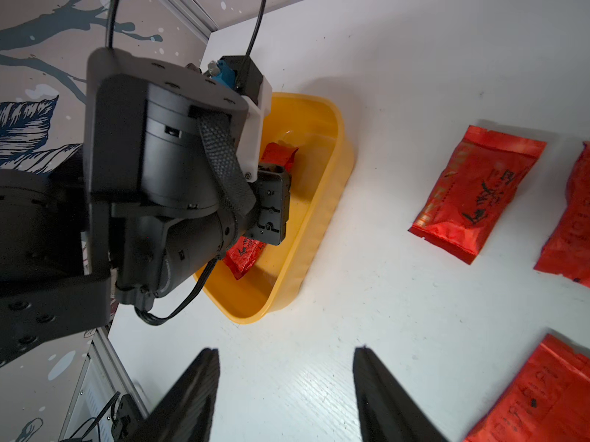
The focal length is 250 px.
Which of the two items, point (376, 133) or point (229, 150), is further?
point (376, 133)

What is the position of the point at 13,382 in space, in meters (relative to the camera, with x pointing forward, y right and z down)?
(0.494, -0.592, 0.316)

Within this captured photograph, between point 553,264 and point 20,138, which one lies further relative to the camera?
point 20,138

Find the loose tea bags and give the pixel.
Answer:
(476,195)

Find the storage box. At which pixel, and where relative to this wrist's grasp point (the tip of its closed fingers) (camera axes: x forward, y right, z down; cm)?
[328,213], offset (19.1, 4.1, -5.8)

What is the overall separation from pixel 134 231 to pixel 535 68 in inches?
13.21

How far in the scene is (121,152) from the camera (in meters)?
0.10

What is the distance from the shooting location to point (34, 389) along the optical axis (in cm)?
52.6

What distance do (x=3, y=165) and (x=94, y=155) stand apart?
1.760ft

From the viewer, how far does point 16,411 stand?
20.05 inches

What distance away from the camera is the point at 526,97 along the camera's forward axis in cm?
22.5

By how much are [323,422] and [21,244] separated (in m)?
0.28

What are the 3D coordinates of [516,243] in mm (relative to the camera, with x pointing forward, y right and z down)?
(208, 178, 17)

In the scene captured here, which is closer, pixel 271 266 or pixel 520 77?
pixel 520 77

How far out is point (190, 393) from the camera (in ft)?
0.25

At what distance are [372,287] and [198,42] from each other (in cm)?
67.2

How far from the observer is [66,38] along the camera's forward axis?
43.2 centimetres

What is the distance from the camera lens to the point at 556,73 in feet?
0.71

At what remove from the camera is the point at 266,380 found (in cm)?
30.4
